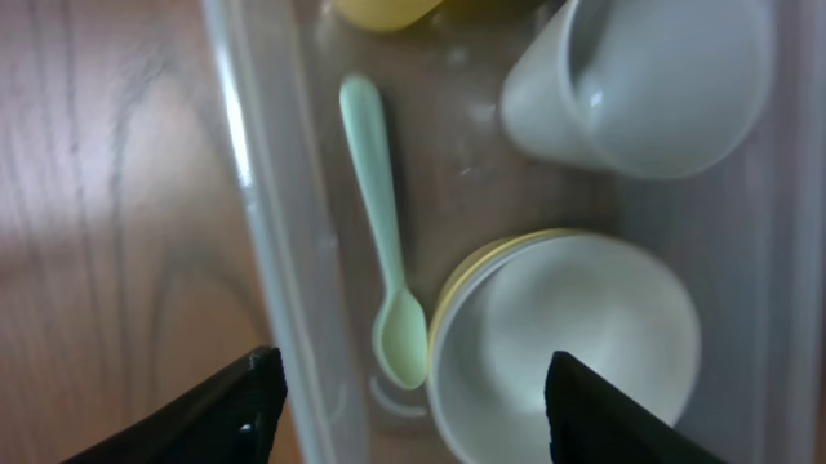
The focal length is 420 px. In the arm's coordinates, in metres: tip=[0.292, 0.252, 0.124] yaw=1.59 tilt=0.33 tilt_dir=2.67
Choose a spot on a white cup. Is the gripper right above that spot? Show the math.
White cup: pixel (652, 111)
Spot straight below the gripper: (370, 258)
Gap right in the picture ≈ 0.107 m
Gap up in the picture ≈ 0.071 m
Picture right, in the arm's axes = (cos(yaw), sin(yaw)) = (cos(1.59), sin(1.59)) = (-0.019, 1.000)
Picture up, in the arm's axes = (-sin(yaw), cos(yaw)) = (-1.000, -0.019)
Move = gap right * picture right + gap up * picture up = 0.107 * (-0.019, 1.000) + 0.071 * (-1.000, -0.019) = (-0.073, 0.106) m
New position = tip + move = (0.292, 0.252) + (-0.073, 0.106) = (0.219, 0.358) m
Length of the move = sqrt((-0.073)^2 + 0.106^2) = 0.129 m
Lined up (within 0.02 m)? 0.129 >= 0.02, so no
